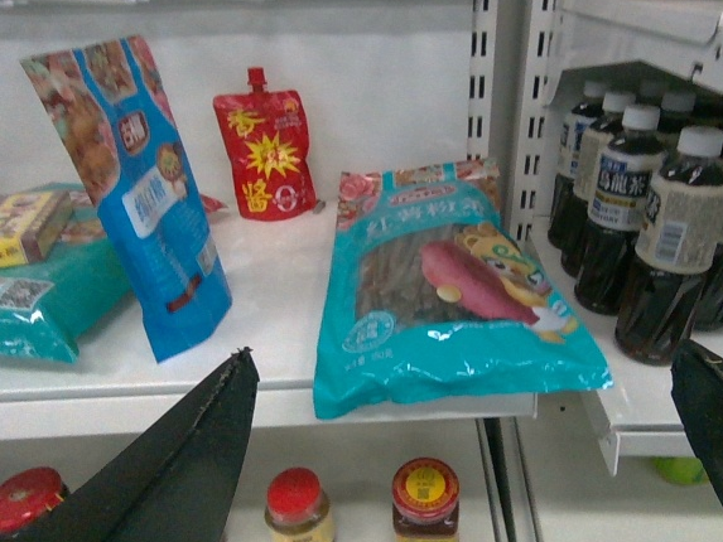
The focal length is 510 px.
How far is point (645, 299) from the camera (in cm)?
43.9
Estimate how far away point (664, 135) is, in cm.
51.4
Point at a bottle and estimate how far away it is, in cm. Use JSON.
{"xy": [690, 189], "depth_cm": 38.3}
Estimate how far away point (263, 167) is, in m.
0.589
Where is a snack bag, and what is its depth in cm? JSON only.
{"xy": [102, 95], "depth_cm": 33.2}
